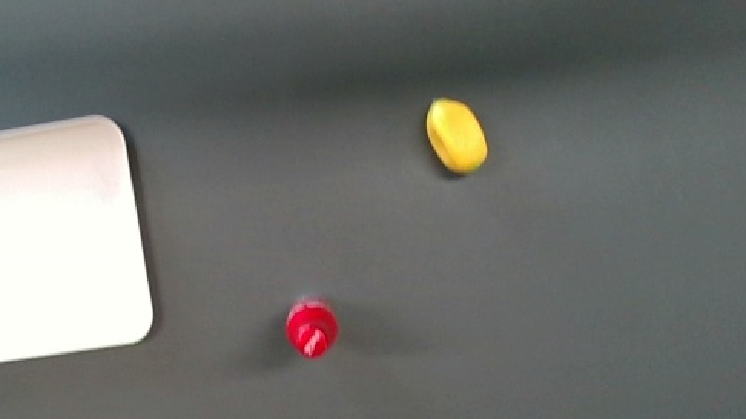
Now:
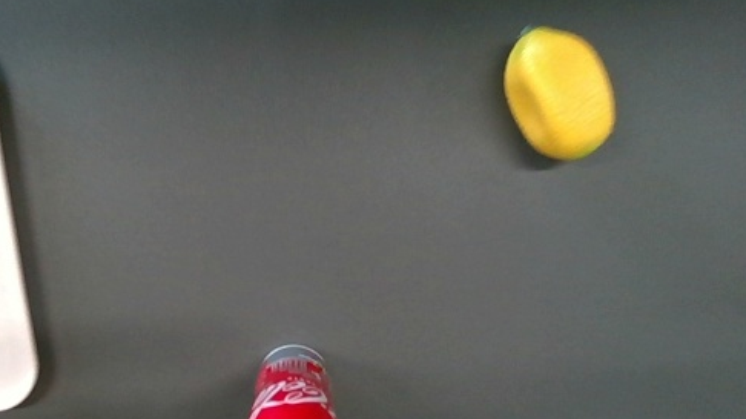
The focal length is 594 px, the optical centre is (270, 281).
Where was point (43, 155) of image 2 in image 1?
[157, 185]
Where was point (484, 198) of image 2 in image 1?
[420, 199]
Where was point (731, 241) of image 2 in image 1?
[571, 218]
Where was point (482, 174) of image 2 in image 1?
[418, 184]
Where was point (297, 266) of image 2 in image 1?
[310, 244]
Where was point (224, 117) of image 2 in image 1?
[263, 158]
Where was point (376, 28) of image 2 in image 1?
[350, 103]
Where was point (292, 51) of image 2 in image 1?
[301, 119]
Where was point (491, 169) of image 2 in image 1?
[423, 181]
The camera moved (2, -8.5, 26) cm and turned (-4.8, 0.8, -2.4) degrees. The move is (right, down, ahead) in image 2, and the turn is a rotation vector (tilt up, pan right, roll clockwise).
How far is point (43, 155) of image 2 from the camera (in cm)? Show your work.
Match in image 1: (157, 185)
Lens distortion: small
Without the rotation = (157, 185) rotated by (4.8, -0.8, 2.4) degrees = (152, 128)
Disparity in x = 152 - 43 = 109 px
Pixels from centre = 152 - 270 = -118 px
Depth = (focal length * move right - pixels from centre * move ahead) / disparity = (594 * 2 - (-118) * 26) / 109 = (1188 - (-3068)) / 109 = 4256 / 109 = 39.0 cm
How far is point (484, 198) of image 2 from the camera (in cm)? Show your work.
Match in image 1: (420, 199)
Lens distortion: small
Without the rotation = (420, 199) rotated by (4.8, -0.8, 2.4) degrees = (418, 154)
Disparity in x = 418 - 484 = -66 px
Pixels from centre = 418 - 270 = 148 px
Depth = (focal length * move right - pixels from centre * move ahead) / disparity = (594 * 2 - 148 * 26) / (-66) = (1188 - 3848) / (-66) = -2660 / (-66) = 40.3 cm
